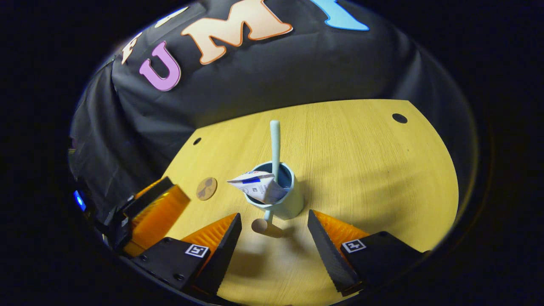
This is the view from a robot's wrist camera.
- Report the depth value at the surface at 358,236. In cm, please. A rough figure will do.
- 8cm
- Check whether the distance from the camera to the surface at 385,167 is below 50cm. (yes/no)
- Yes
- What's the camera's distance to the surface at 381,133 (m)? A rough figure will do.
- 0.27m
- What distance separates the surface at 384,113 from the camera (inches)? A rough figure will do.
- 12in
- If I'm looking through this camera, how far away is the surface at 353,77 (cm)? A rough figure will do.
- 34cm
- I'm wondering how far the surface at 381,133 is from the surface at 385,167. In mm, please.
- 124mm
